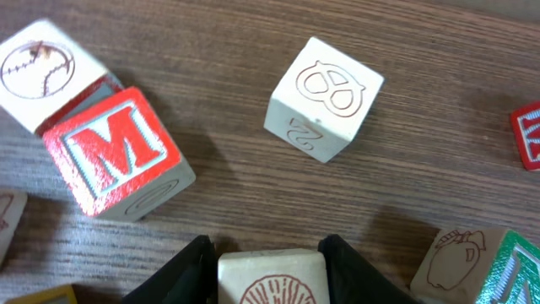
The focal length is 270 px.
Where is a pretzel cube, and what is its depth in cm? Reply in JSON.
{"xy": [325, 97], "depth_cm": 9.3}
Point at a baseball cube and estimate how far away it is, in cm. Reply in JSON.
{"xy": [38, 71], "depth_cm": 8.6}
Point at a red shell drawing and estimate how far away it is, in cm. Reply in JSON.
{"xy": [272, 279], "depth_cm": 7.3}
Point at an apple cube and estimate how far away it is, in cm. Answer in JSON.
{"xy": [460, 257], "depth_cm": 9.4}
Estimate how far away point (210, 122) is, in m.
0.120
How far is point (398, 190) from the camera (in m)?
0.121
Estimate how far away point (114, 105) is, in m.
0.084
